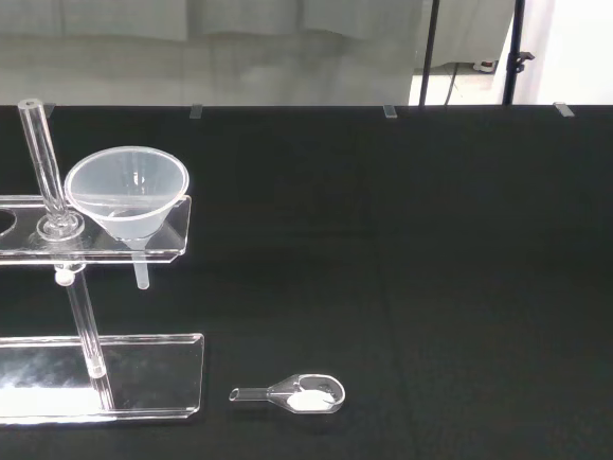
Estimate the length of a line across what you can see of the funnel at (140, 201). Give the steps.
True span ≈ 7.8 cm
Edge pixels: (106, 230), (184, 166)
Apparent span = √((184 - 106)² + (230 - 166)²) = 101 px
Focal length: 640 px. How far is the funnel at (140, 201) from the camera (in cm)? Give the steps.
Distance from the camera = focal length × true span / apparent span = 640 × 7.8 / 101 = 49.4 cm
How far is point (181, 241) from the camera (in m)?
0.493
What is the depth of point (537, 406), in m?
0.608
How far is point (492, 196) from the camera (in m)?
0.867
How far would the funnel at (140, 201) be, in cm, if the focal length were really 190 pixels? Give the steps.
Distance from the camera = focal length × true span / apparent span = 190 × 7.8 / 101 = 14.7 cm
